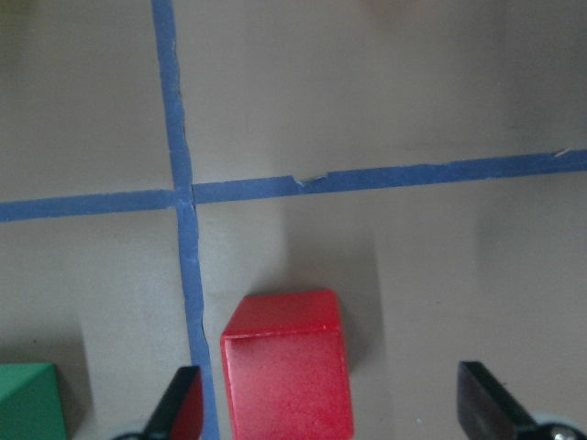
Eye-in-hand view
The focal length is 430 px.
### How far does the TCP still need to travel forward to reach the level of the green block at x=31, y=416, in cm? A rough figure will do.
4 centimeters

### Report the horizontal and vertical correction that brings the gripper in line with the green block at x=31, y=416. Use cm. A rough figure will do.
14 centimeters left; 4 centimeters down

### From the wrist camera, does the red block at x=282, y=343 show up left or right of the gripper?
left

